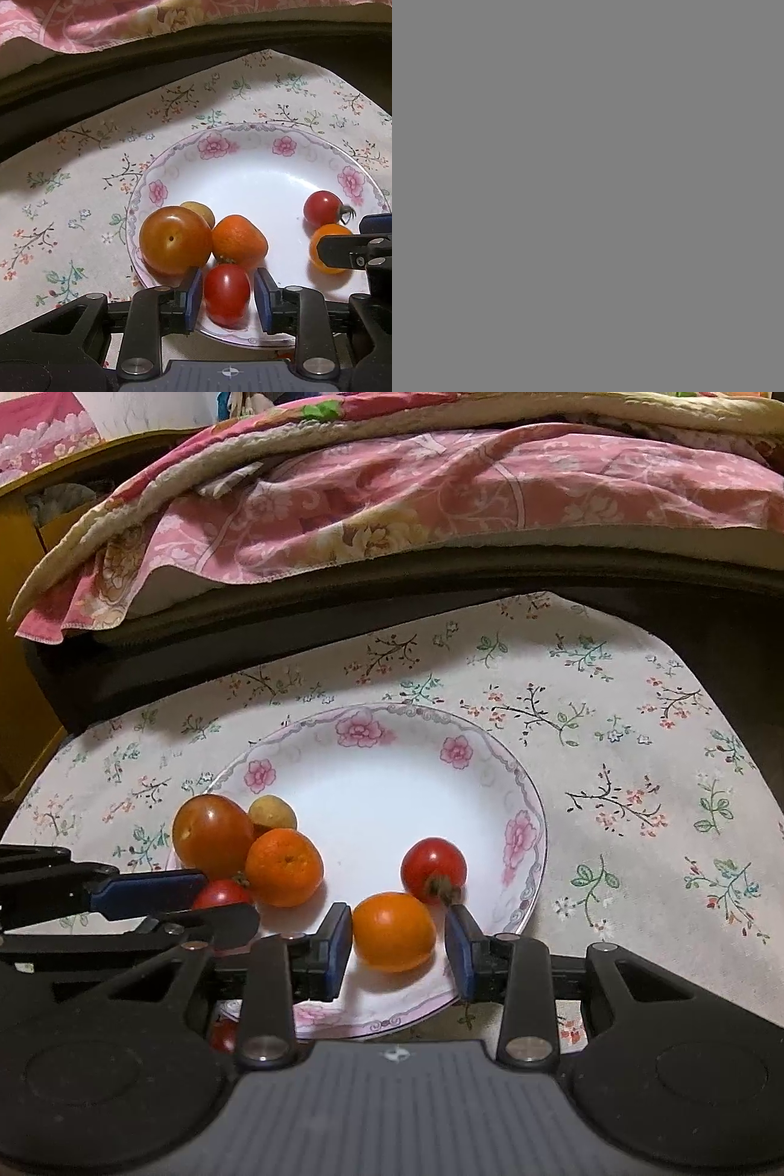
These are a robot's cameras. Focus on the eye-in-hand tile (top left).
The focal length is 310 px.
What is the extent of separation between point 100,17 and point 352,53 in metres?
0.389

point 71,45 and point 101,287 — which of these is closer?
point 101,287

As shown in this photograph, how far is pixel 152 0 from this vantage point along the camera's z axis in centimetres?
26.7

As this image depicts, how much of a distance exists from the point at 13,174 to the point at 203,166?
0.642 feet

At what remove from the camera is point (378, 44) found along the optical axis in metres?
0.425

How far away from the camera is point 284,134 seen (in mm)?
252

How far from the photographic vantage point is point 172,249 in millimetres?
165

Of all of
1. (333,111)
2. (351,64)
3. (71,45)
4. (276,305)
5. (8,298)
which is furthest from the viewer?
(351,64)

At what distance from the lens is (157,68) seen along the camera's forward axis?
311 mm

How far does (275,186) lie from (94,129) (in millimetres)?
195

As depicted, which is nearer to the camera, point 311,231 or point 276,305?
point 276,305

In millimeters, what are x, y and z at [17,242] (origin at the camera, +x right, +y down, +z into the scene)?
(-150, 37, 225)

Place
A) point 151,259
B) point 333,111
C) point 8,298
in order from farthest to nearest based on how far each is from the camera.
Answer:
point 333,111
point 8,298
point 151,259

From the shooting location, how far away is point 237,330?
153mm

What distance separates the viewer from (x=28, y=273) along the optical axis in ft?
0.675

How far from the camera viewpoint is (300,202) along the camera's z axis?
232 mm

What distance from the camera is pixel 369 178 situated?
0.210m

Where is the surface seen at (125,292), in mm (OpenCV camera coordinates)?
(-49, 65, 200)

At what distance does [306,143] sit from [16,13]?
11.43 inches

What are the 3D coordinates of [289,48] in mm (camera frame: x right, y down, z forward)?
(119, -198, 363)

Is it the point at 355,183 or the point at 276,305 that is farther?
the point at 355,183

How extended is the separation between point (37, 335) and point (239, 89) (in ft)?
1.117
